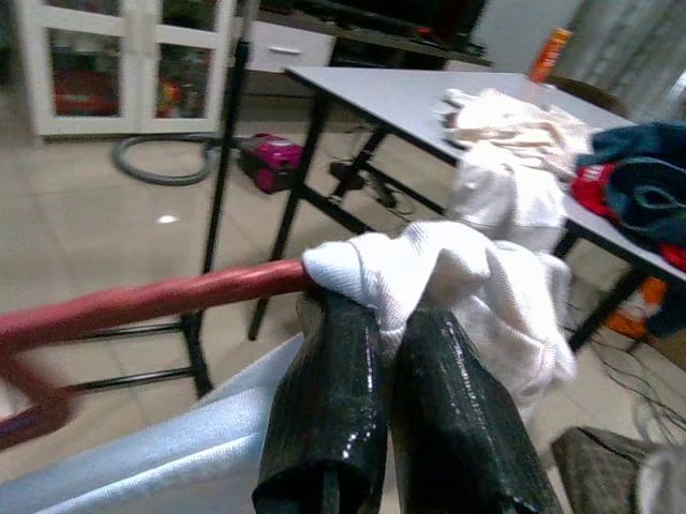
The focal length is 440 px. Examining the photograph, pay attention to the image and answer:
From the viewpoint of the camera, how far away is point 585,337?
657 millimetres

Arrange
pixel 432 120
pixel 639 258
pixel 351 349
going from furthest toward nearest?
pixel 432 120 > pixel 639 258 > pixel 351 349

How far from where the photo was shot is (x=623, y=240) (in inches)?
22.77

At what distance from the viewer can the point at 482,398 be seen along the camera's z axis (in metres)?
0.062

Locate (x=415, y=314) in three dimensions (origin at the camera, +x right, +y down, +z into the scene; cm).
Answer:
(1.3, 1.1, 7.8)

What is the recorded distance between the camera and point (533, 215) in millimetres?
583

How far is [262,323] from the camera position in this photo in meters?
1.081

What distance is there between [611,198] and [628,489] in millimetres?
404

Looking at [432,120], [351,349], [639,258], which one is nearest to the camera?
[351,349]

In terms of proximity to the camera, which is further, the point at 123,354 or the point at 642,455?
the point at 123,354

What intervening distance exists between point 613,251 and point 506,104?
1.581ft

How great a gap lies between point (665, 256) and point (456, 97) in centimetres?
51.4

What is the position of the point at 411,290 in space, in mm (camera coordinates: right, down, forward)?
(12, 7, 80)

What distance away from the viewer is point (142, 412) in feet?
2.904

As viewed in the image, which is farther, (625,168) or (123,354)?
(123,354)

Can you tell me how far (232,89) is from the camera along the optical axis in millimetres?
725

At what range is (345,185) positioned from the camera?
2.796 feet

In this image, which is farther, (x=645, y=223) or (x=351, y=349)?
(x=645, y=223)

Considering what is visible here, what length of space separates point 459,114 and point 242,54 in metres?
0.361

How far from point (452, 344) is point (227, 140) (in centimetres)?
75.7

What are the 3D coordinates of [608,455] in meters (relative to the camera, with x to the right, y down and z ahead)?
(0.391, 0.299, 0.639)

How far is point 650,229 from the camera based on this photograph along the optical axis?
0.560 m

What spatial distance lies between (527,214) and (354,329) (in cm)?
57.4
